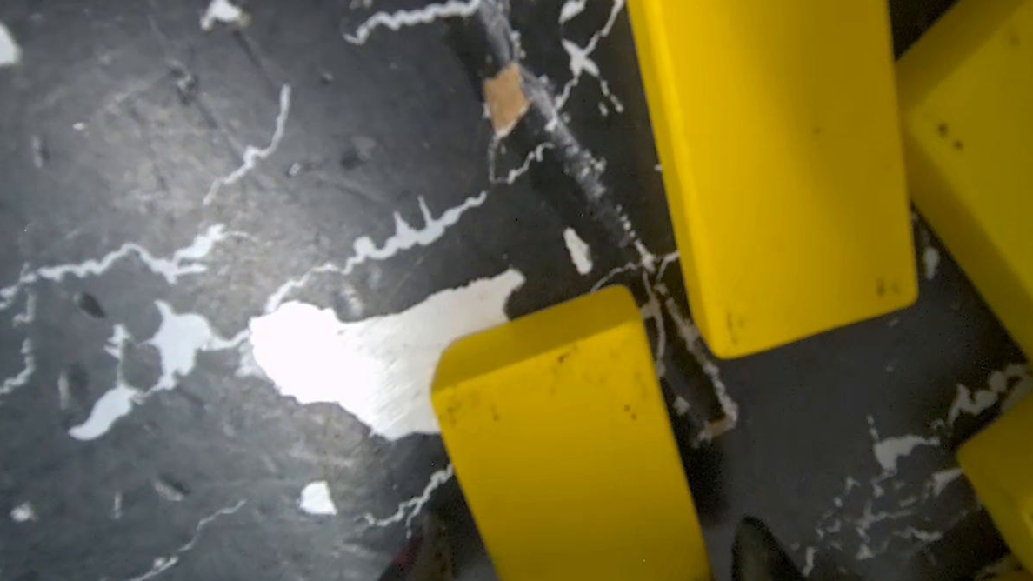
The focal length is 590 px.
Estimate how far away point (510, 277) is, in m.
0.09
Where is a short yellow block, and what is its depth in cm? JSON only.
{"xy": [544, 390], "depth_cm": 7.4}
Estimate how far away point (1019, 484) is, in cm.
8.9
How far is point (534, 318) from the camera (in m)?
0.09
